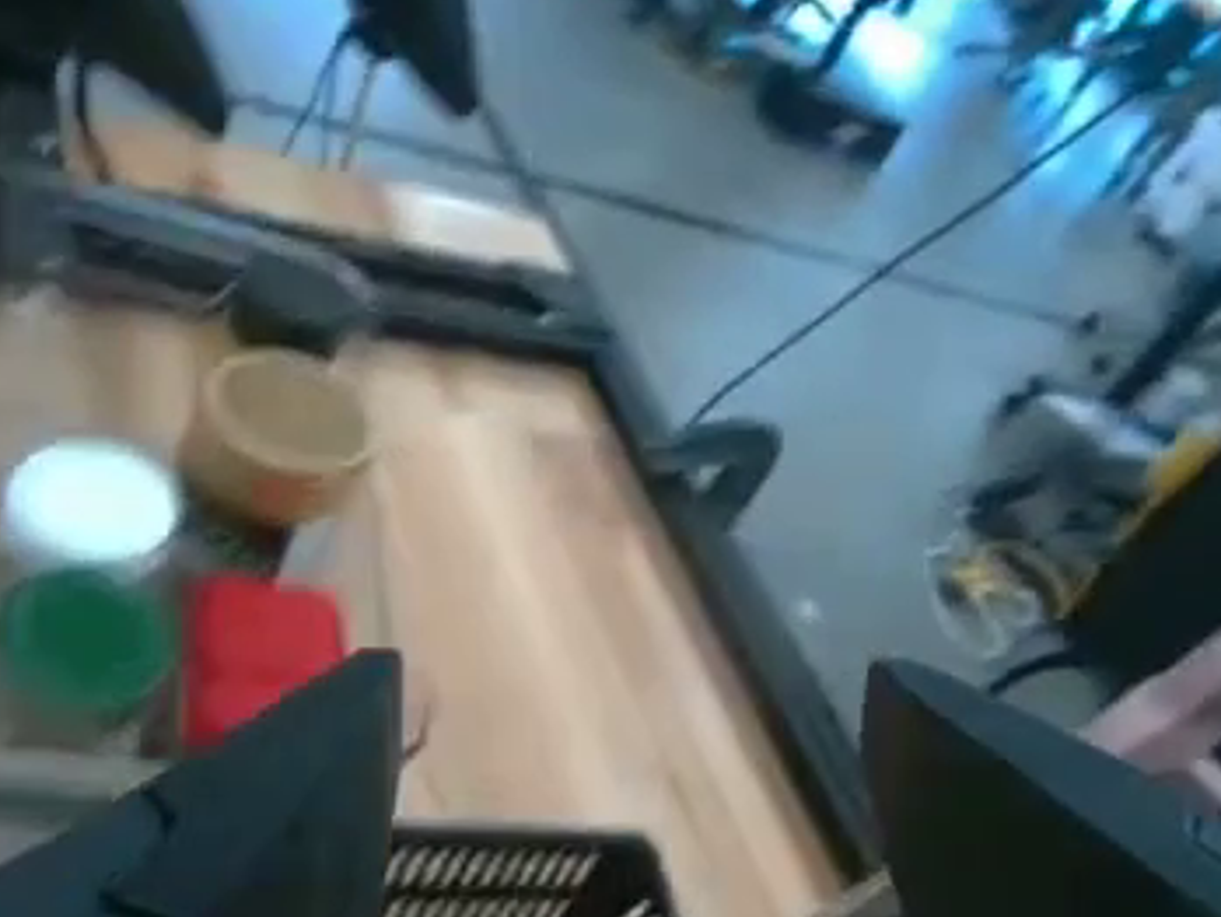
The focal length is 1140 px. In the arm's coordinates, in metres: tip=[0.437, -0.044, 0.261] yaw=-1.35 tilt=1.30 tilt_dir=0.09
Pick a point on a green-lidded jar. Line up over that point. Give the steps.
Green-lidded jar: at (82, 635)
Going straight down, the gripper lands: below the image
Error right in the image ≈ -0.068 m
Error up in the image ≈ 0.128 m
Image right, in the arm's axes = (cos(yaw), sin(yaw)) = (cos(-1.35), sin(-1.35)) = (0.219, -0.976)
Image up, in the arm's axes = (-sin(yaw), cos(yaw)) = (0.976, 0.219)
Move = error right * image right + error up * image up = -0.068 * (0.219, -0.976) + 0.128 * (0.976, 0.219) = (0.110, 0.094) m
Target = tip + move = (0.437, -0.044) + (0.110, 0.094) = (0.547, 0.050) m
Distance to move = sqrt(0.110^2 + 0.094^2) = 0.145 m
Lined up to begin with (within 0.02 m)? 0.145 >= 0.02, so no
